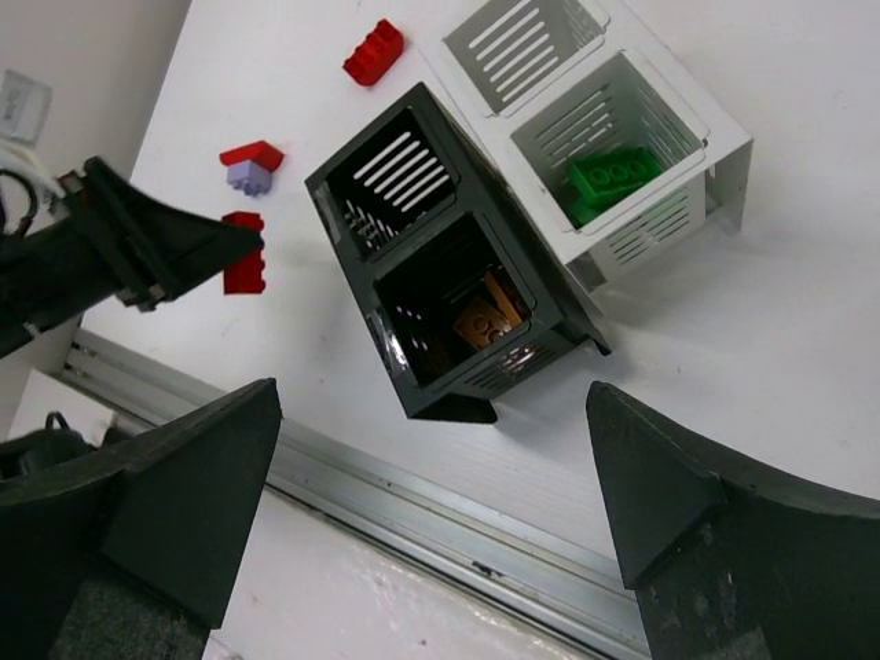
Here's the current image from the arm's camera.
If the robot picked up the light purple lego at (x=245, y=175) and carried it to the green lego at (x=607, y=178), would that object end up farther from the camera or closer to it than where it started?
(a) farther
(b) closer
b
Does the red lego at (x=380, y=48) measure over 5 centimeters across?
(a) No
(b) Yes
a
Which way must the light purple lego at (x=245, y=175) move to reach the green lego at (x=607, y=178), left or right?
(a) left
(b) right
b
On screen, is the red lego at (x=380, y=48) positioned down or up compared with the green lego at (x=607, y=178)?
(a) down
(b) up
b
